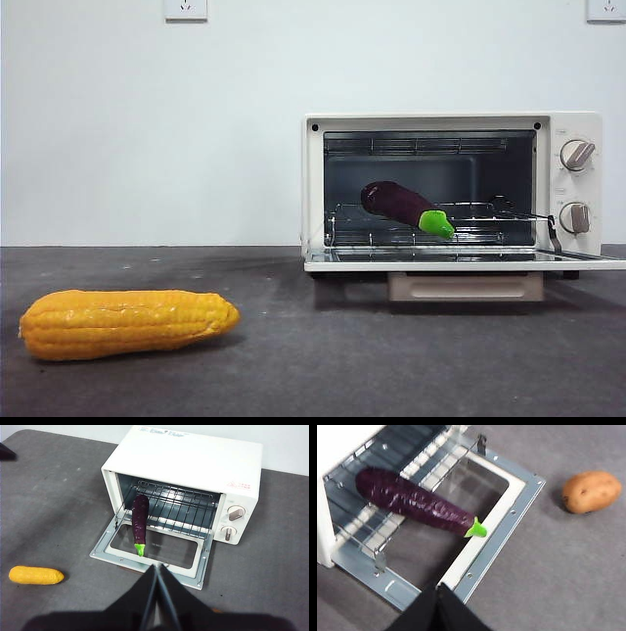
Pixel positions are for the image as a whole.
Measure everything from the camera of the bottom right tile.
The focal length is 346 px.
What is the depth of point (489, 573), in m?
0.483
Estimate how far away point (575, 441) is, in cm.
64.6
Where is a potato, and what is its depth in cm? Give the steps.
Pixel: (590, 491)
Opposite edges: (563, 498), (620, 483)
Apparent span = √((620 − 563)² + (498 − 483)²) = 59 px
Actual span ≈ 9.0 cm
Distance from the camera = focal length × actual span / apparent span = 346 × 9.0 / 59 = 52.8 cm
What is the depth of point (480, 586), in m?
0.472
